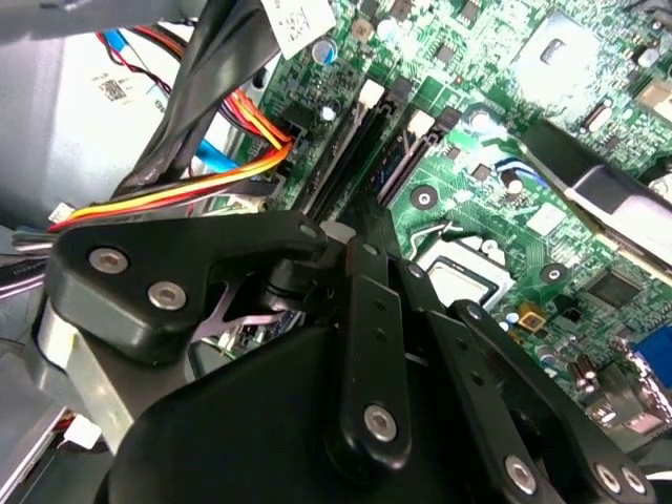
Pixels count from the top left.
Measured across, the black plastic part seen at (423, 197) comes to 1.2 cm.
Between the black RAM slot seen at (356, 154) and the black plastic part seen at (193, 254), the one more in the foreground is the black plastic part.
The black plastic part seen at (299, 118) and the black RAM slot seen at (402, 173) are 4.8 cm apart.
